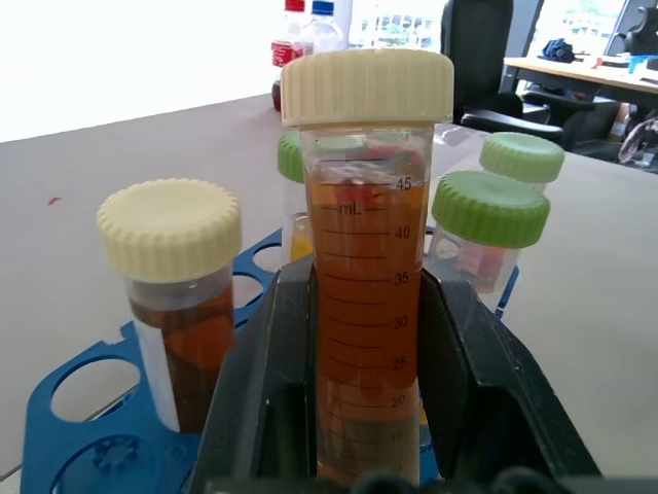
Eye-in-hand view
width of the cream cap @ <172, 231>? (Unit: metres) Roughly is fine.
Roughly 0.03 m.
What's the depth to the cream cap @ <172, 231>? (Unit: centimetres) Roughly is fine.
9 cm, roughly.
